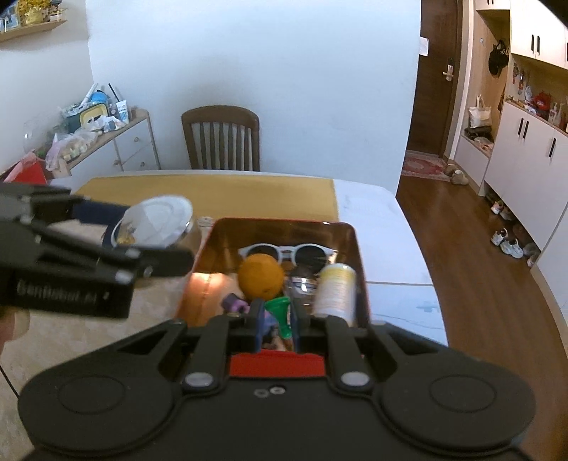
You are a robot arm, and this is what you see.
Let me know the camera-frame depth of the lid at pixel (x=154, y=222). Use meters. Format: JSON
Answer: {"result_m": 0.160}
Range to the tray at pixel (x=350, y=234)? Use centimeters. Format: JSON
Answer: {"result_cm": 32.3}
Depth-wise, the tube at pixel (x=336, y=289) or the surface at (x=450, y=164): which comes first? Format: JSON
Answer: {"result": "tube at pixel (x=336, y=289)"}
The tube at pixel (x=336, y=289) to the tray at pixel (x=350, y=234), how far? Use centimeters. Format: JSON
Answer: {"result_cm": 9.1}
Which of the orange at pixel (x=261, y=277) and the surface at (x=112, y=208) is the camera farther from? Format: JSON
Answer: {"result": "orange at pixel (x=261, y=277)"}
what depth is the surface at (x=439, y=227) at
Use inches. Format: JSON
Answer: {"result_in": 63.7}
